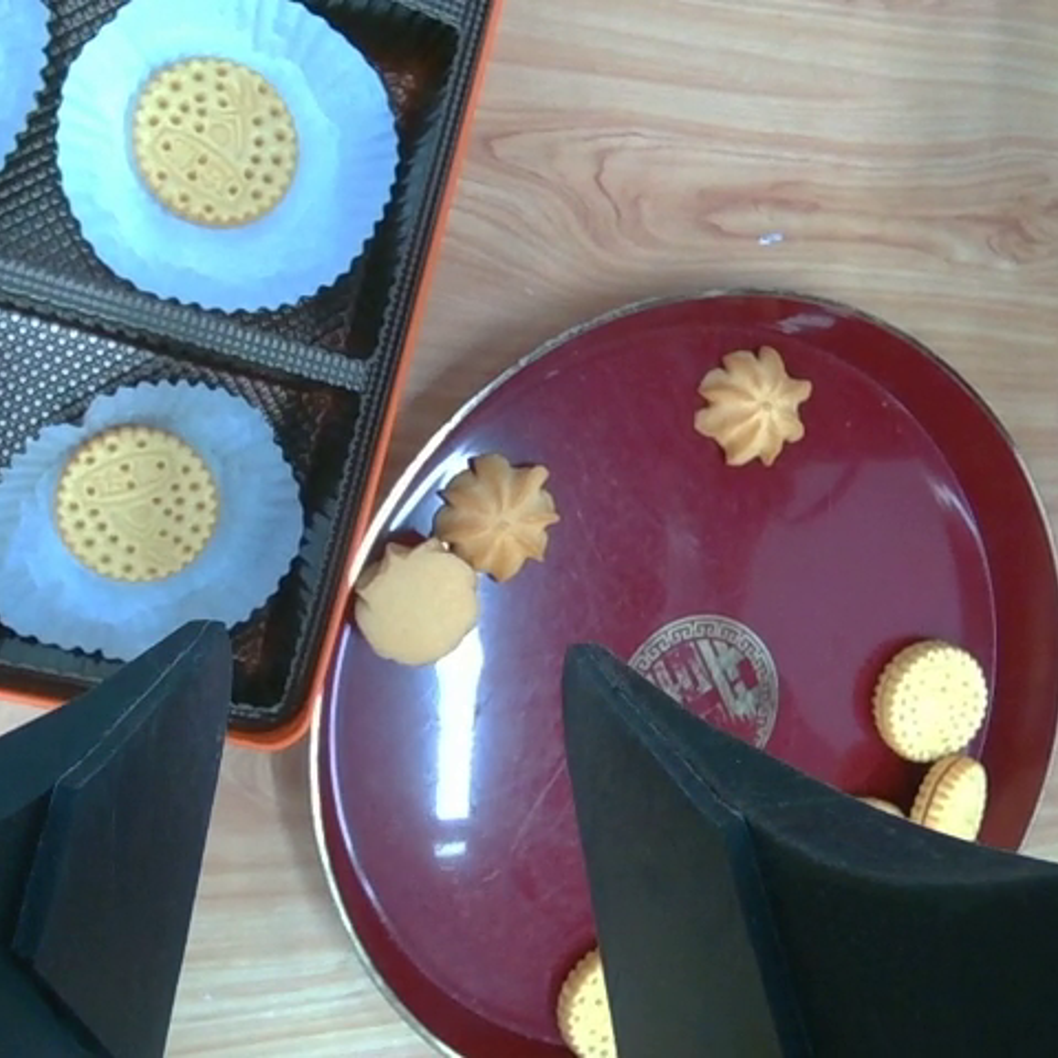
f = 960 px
- Check whether the golden cookie at (212, 122) measures more than 20 millimeters from side to side.
- yes
- Is the golden cookie at (212, 122) or is the dark red plate at (752, 574) the farther one from the camera?
- the dark red plate
- How far is the dark red plate at (752, 574) located from the golden cookie at (212, 122)?
- 243 millimeters
